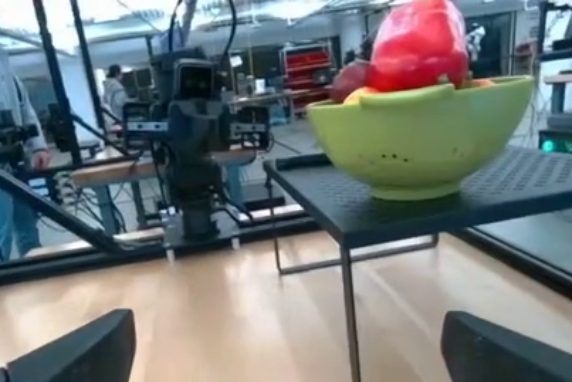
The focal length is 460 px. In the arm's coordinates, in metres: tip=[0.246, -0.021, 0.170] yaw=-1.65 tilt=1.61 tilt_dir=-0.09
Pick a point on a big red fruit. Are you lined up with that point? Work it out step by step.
Big red fruit: at (418, 61)
Going straight down, the gripper lands: below the picture
Offset right in the picture ~ 0.097 m
Offset up in the picture ~ 0.190 m
Picture right, in the arm's axes = (cos(yaw), sin(yaw)) = (cos(-1.65), sin(-1.65)) = (-0.079, -0.997)
Picture up, in the arm's axes = (-sin(yaw), cos(yaw)) = (0.997, -0.079)
Move = offset right * picture right + offset up * picture up = 0.097 * (-0.079, -0.997) + 0.190 * (0.997, -0.079) = (0.182, -0.112) m
Goal = tip + move = (0.246, -0.021) + (0.182, -0.112) = (0.428, -0.133) m
Distance to move = sqrt(0.182**2 + (-0.112)**2) = 0.214 m
Lined up (within 0.02 m)? 0.214 >= 0.02, so no
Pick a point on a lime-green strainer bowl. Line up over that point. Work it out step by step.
Lime-green strainer bowl: at (412, 139)
Going straight down, the gripper lands: below the picture
Offset right in the picture ~ 0.089 m
Offset up in the picture ~ 0.183 m
Picture right, in the arm's axes = (cos(yaw), sin(yaw)) = (cos(-1.65), sin(-1.65)) = (-0.079, -0.997)
Picture up, in the arm's axes = (-sin(yaw), cos(yaw)) = (0.997, -0.079)
Move = offset right * picture right + offset up * picture up = 0.089 * (-0.079, -0.997) + 0.183 * (0.997, -0.079) = (0.175, -0.103) m
Goal = tip + move = (0.246, -0.021) + (0.175, -0.103) = (0.421, -0.124) m
Distance to move = sqrt(0.175**2 + (-0.103)**2) = 0.203 m
Lined up already (within 0.02 m)? 0.203 >= 0.02, so no
